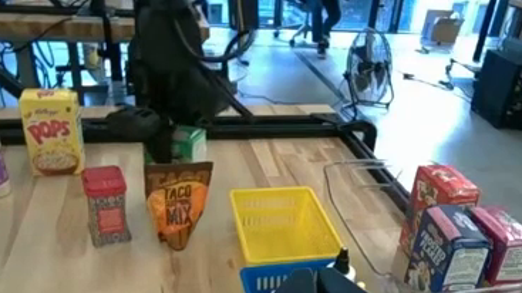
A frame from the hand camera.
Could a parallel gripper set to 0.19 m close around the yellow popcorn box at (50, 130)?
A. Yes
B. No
A
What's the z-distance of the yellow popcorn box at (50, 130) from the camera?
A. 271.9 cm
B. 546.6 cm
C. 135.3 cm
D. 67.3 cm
D
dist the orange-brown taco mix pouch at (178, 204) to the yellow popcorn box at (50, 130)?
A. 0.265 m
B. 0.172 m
A
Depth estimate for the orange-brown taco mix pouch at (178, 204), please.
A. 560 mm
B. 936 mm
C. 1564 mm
A
